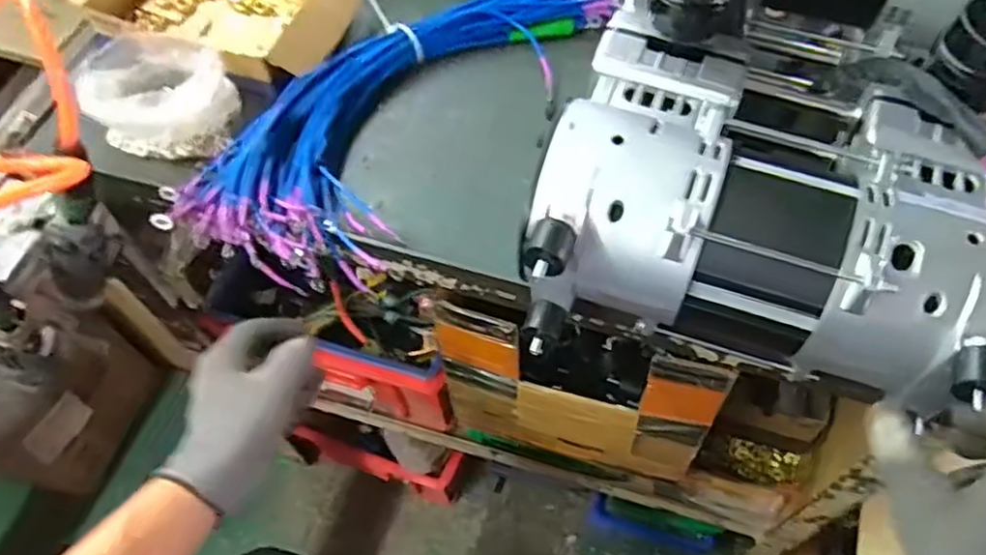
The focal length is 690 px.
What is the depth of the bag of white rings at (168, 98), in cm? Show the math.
Edges: (75, 95), (241, 95)
True span ~ 13.5 cm
Apparent span = 241 - 75 = 166 px
Depth = focal length * true span / apparent span = 690 * 13.5 / 166 = 56.1 cm
